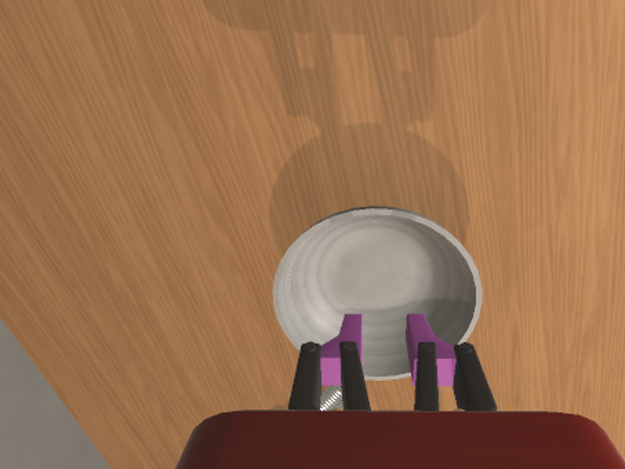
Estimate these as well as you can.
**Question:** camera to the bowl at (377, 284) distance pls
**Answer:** It's about 238 millimetres away.

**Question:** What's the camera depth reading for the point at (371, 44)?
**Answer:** The point at (371, 44) sits about 185 millimetres away.

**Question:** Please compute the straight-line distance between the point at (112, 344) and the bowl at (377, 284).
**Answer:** Estimated: 189 millimetres.

